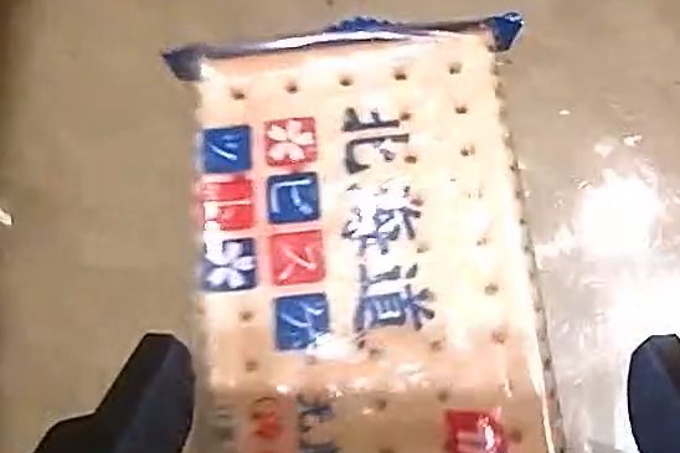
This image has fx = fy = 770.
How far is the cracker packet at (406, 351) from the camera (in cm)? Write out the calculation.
Physical size ≈ 5.3 cm
Endpoints: (197, 378), (541, 335)
Size in pixels = sqrt((541 - 197)^2 + (378 - 335)^2) = 347 px
Depth = focal length * physical size / size in pixels = 770 * 5.3 / 347 = 11.8 cm
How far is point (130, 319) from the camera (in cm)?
16.5
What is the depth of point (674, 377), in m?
0.097
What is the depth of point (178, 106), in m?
0.186
